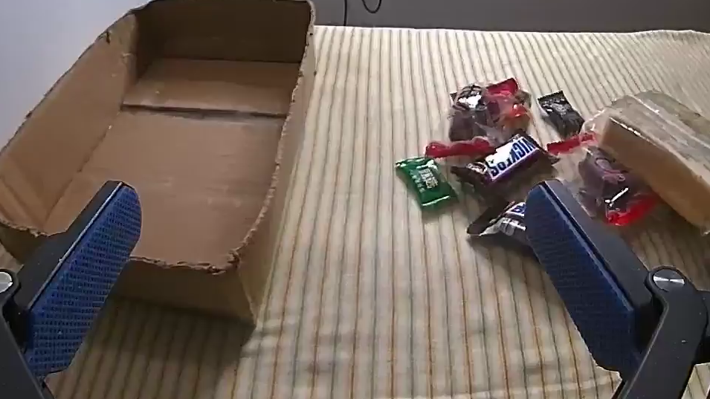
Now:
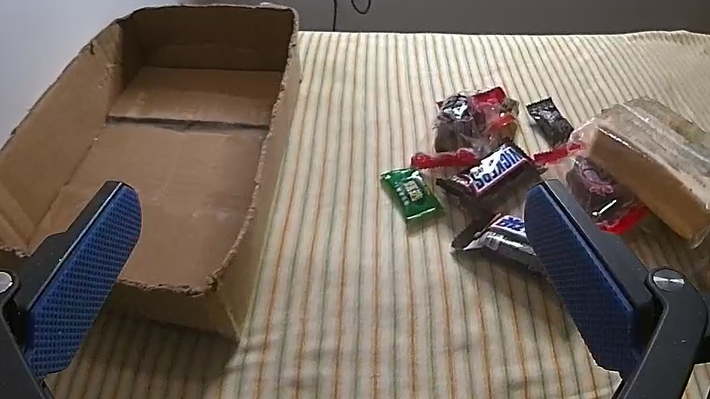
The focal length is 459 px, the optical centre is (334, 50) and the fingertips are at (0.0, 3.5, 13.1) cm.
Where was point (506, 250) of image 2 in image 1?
[521, 236]
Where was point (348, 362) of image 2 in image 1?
[365, 346]
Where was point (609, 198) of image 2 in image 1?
[621, 186]
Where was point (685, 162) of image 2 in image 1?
[695, 152]
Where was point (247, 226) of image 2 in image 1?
[265, 212]
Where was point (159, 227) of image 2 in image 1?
[173, 213]
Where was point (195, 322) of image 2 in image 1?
[210, 306]
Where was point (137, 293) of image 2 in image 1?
[155, 271]
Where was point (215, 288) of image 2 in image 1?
[236, 266]
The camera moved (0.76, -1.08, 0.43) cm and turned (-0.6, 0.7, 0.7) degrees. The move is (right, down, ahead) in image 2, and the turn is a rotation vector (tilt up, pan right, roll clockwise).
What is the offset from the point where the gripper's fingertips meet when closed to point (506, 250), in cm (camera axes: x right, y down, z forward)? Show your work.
Same point in image 1: (521, 236)
Lens distortion: too large to triangulate
Depth by eye ≈ 22.4 cm
Right of the camera ≈ 9.5 cm
Down from the camera ≈ 11.1 cm
Offset = (right, down, depth) - fingertips = (9.5, 11.1, 22.4) - (0.0, 3.5, 13.1) = (9.5, 7.6, 9.3) cm
Would the fingertips close on that exact spot? no
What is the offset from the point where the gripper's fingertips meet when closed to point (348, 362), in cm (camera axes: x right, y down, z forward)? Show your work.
Same point in image 1: (365, 346)
Lens distortion: too large to triangulate
Depth by eye ≈ 18.8 cm
Right of the camera ≈ 0.7 cm
Down from the camera ≈ 15.4 cm
Offset = (right, down, depth) - fingertips = (0.7, 15.4, 18.8) - (0.0, 3.5, 13.1) = (0.7, 11.9, 5.7) cm
Would the fingertips close on that exact spot? no
